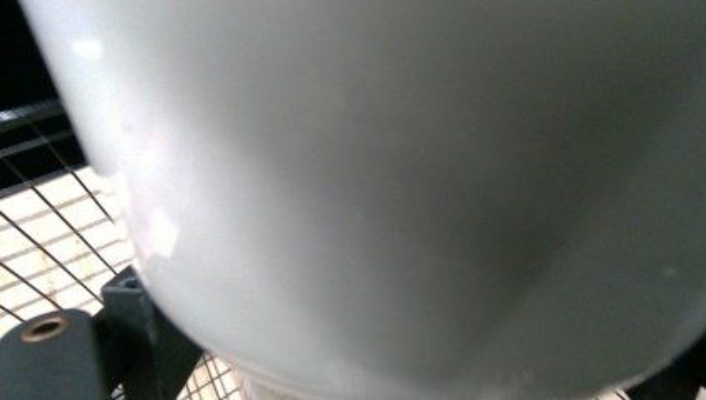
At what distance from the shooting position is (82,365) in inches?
2.05

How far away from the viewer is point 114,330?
64 mm

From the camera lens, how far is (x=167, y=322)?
0.222 ft

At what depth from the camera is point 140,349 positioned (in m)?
0.06

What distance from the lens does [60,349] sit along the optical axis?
0.180 ft

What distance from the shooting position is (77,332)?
0.06 m
